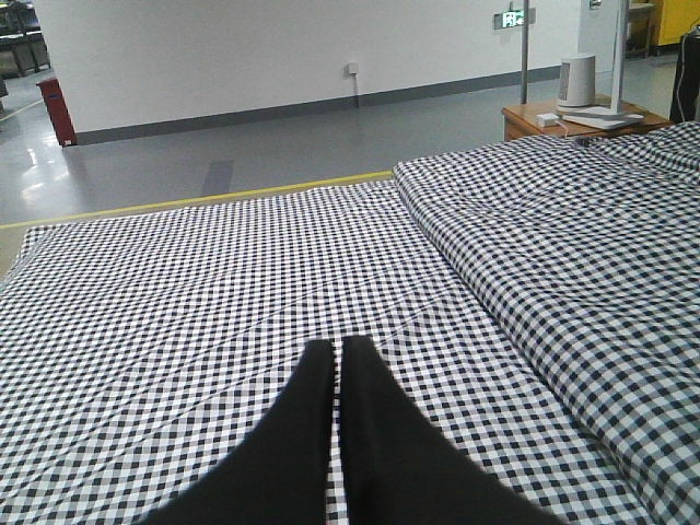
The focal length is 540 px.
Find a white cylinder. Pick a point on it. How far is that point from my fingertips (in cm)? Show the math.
Where the fingertips would meet: at (339, 375), depth ≈ 12.0 cm
White cylinder: at (576, 82), depth ≈ 191.5 cm
Ahead = object depth - fingertip depth = 191.5 - 12.0 = 179.5 cm
Right of the fingertips ≈ 83.7 cm
Down from the fingertips ≈ -58.3 cm
Straight-line distance = √(ahead² + right² + down²) = √(179.5² + 83.7² + (-58.3)²) = 206.5 cm
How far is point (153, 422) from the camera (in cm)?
76.0
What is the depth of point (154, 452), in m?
0.709
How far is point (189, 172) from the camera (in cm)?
363.1
